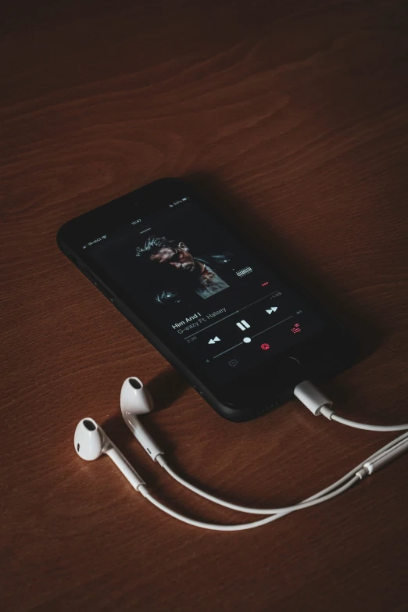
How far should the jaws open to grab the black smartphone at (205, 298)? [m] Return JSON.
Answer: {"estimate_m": 0.055}
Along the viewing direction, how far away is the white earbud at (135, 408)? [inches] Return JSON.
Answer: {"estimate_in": 16.1}
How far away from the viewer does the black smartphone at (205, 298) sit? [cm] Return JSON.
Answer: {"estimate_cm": 44.2}
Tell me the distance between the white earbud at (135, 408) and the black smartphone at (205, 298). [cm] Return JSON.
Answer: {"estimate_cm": 5.8}
